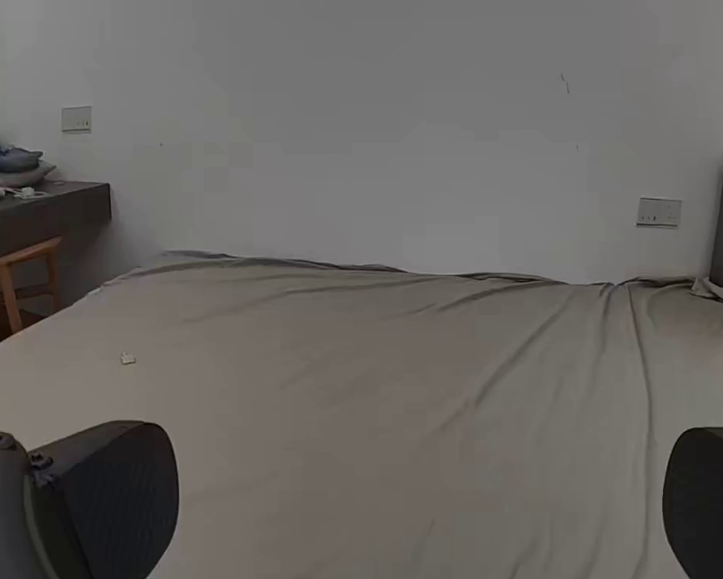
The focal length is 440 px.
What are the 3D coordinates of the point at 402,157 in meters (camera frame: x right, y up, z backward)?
(0.124, 0.411, -1.316)

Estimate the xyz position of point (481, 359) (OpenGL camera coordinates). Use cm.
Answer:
(24.3, -15.0, -88.0)

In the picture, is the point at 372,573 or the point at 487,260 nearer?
the point at 372,573

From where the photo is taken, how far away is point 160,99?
1.37 m

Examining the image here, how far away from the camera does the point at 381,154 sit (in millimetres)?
1323

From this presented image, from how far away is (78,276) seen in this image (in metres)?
1.67

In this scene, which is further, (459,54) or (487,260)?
(487,260)

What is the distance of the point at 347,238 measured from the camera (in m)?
1.43

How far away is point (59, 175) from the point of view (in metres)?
1.53

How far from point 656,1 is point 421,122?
0.92 m

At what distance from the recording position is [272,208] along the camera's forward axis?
1439mm

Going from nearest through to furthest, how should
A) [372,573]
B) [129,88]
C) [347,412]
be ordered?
[372,573] → [347,412] → [129,88]

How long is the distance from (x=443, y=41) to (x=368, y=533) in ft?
4.18

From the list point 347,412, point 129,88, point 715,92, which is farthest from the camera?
point 129,88

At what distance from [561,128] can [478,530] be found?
1184 mm

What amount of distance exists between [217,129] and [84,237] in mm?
778

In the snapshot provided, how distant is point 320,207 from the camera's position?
55.64 inches

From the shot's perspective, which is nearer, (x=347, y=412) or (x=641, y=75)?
(x=347, y=412)

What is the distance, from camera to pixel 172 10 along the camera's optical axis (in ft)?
4.10

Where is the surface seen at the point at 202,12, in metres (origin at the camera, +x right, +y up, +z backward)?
(-0.583, 0.912, -1.242)

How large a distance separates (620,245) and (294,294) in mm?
1071

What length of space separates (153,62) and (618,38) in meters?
1.61

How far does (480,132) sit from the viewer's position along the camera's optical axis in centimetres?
125.0
